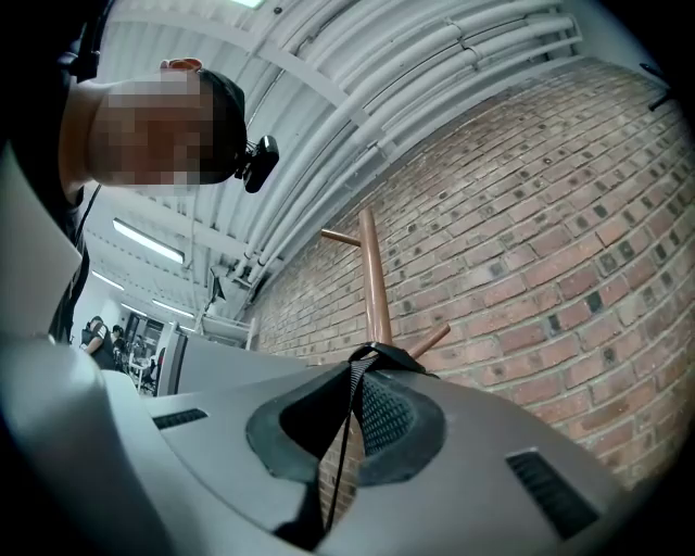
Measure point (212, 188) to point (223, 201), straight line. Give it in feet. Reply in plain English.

The distance is about 0.6 ft.

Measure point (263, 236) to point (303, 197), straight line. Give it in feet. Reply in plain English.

The distance is about 1.9 ft.

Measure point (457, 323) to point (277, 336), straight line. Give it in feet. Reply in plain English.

The distance is about 4.1 ft.

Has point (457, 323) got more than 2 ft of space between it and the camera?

No.

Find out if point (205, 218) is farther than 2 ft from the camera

Yes.

